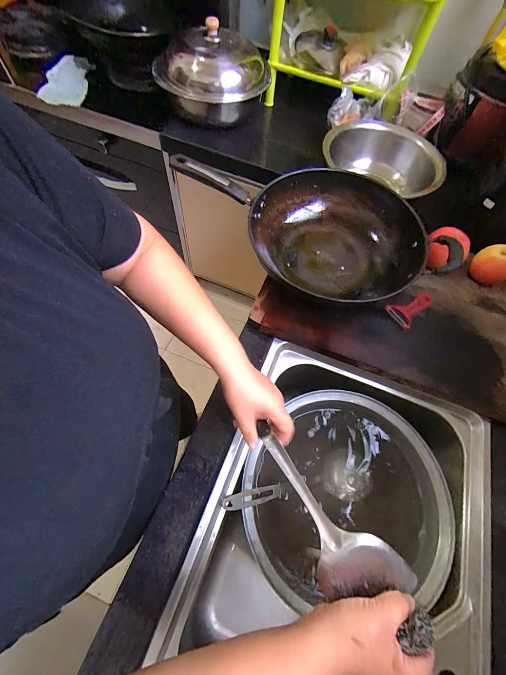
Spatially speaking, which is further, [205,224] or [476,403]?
[205,224]

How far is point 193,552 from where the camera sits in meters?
0.415

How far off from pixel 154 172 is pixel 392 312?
0.927 m

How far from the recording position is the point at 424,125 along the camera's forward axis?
807 mm

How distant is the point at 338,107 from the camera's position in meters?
0.788

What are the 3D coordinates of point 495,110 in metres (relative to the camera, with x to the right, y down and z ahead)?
(0.622, -0.582, 0.741)

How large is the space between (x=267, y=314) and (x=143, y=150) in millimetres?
791

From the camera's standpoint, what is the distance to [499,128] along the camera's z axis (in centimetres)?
70.4

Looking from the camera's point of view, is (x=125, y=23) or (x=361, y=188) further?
(x=125, y=23)

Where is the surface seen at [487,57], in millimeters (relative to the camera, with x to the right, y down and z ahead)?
(559, -667, 687)

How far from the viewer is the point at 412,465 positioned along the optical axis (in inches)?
22.00

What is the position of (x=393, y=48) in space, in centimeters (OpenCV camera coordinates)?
(40.3, -83.1, 82.8)

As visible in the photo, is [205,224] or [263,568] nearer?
[263,568]

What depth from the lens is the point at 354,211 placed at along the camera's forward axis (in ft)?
2.201

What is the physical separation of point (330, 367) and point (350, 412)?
0.328 feet

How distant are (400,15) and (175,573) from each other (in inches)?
53.16

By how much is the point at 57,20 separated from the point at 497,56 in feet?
4.887

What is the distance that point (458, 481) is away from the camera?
1.908ft

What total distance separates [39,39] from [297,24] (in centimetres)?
101.9

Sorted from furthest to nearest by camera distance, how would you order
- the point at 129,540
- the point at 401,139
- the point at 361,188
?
the point at 401,139 → the point at 361,188 → the point at 129,540

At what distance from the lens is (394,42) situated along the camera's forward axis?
83.6cm

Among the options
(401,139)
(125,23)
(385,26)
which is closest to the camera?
(401,139)

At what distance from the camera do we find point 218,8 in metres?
1.029
